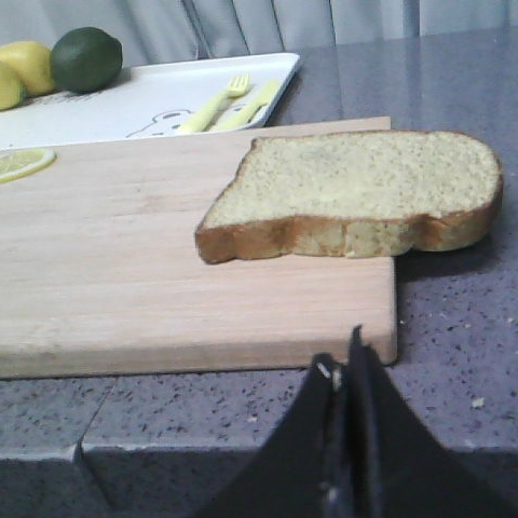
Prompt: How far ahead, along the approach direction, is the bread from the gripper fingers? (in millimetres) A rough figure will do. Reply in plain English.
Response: The forward distance from the fingertips along the tool axis to the bread is 157 mm.

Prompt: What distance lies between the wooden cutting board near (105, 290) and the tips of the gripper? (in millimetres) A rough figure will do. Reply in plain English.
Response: The wooden cutting board lies roughly 169 mm from the fingertips.

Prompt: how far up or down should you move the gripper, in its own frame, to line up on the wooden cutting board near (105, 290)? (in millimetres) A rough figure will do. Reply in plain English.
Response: The up/down offset of the wooden cutting board near (105, 290) from the tool axis, in the tool frame, is 34 mm down.

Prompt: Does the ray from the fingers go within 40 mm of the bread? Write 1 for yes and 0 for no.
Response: 1

